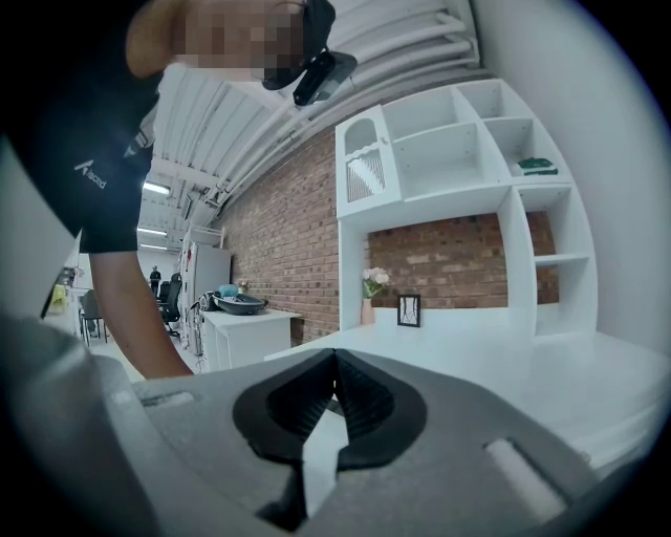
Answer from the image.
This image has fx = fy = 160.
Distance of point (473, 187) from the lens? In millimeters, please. 426 mm
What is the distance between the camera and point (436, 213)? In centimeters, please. 64.1 cm
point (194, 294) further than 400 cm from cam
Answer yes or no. No
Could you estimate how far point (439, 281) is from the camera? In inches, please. 29.1 in
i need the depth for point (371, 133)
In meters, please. 0.686 m
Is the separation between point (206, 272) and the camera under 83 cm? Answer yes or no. No
